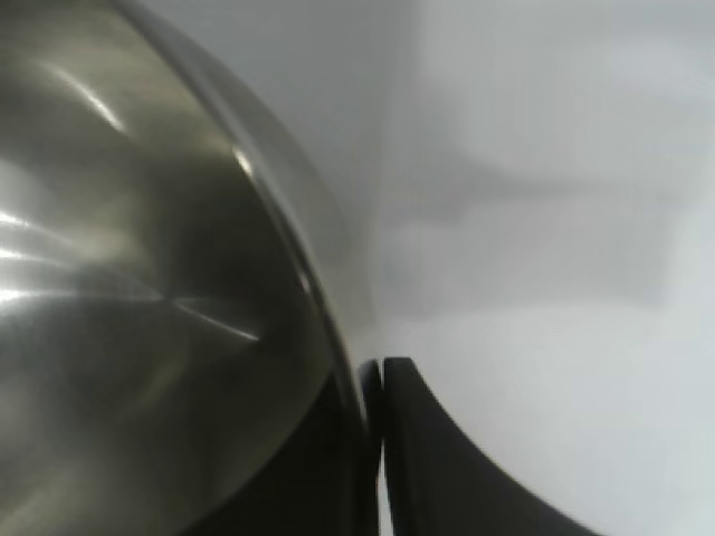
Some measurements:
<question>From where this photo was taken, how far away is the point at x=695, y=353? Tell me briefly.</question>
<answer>About 5.9 inches.</answer>
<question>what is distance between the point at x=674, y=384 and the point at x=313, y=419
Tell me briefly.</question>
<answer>Estimated: 4.2 inches.</answer>
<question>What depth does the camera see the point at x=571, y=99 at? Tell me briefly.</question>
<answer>Around 5.9 inches.</answer>
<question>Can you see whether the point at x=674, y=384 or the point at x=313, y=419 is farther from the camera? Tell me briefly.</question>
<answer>The point at x=674, y=384 is the more distant one.</answer>
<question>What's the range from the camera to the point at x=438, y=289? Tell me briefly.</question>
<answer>The depth is 6.7 inches.</answer>
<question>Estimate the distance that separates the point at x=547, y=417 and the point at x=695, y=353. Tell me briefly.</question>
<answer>1.7 inches</answer>
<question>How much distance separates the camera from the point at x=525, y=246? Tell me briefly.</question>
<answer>About 6.3 inches.</answer>
